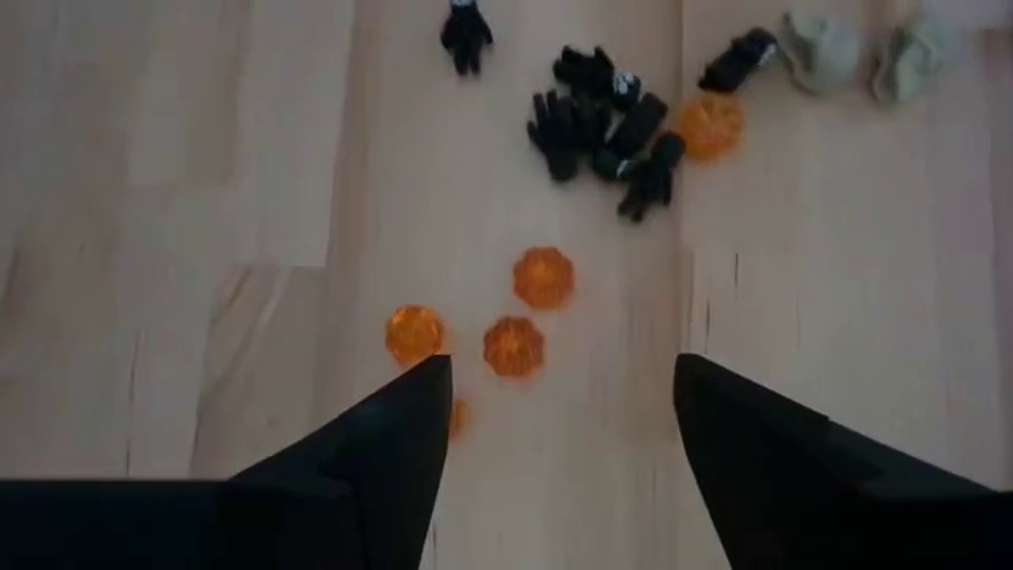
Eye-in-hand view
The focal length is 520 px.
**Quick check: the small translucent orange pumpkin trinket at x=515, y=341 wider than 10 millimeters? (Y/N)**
Y.

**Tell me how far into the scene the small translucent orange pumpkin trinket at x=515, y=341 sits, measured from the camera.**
18.9 centimeters.

